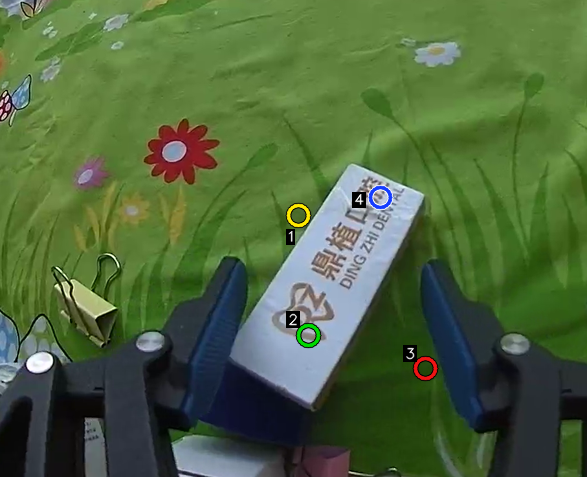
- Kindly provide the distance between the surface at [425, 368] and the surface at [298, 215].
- 7.6 cm
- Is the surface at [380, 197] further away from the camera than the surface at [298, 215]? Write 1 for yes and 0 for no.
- 0
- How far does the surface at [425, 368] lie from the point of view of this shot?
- 13.3 cm
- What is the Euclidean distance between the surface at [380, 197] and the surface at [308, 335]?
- 5.3 cm
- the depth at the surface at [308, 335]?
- 11.3 cm
